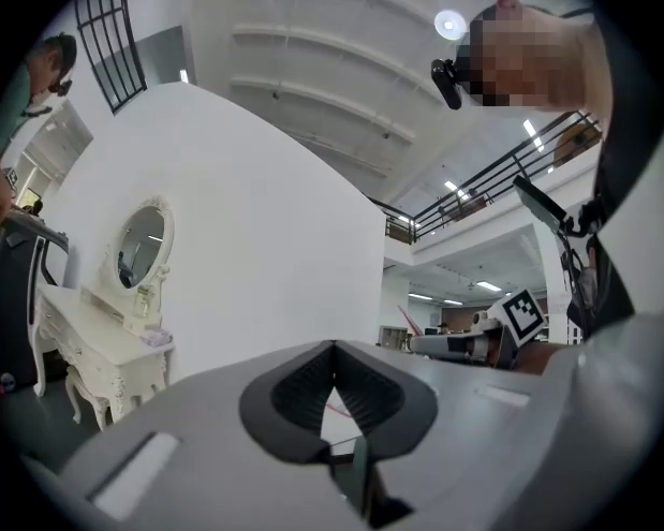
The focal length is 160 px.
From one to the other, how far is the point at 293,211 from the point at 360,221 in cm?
52.2

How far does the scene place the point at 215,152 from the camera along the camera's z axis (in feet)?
3.261

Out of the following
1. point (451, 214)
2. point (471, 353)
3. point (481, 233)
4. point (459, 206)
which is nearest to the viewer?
point (471, 353)

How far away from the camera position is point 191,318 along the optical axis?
734 mm

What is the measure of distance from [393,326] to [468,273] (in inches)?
98.25

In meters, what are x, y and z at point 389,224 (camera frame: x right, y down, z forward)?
(1.321, -0.934, 3.521)

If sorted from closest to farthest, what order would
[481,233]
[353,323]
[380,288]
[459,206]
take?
[353,323] → [380,288] → [481,233] → [459,206]

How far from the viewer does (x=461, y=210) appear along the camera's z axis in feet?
7.939

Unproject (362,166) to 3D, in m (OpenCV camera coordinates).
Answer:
(1.025, -3.394, 5.008)

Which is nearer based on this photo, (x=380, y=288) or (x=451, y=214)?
(x=380, y=288)

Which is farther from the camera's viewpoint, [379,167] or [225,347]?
[379,167]

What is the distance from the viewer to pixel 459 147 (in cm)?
275.0

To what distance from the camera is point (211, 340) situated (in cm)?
74.4

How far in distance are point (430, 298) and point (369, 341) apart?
5447mm

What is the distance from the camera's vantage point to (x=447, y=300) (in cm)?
531.3

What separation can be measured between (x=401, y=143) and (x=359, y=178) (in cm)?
190.2

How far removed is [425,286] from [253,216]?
576.9cm

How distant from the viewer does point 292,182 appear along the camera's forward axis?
1.139 meters

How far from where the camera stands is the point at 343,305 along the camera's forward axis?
3.401ft

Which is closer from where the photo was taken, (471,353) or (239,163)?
(471,353)

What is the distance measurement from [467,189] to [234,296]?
4.552 m

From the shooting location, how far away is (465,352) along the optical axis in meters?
0.156

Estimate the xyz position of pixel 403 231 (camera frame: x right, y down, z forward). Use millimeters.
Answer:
(1702, -816, 3610)
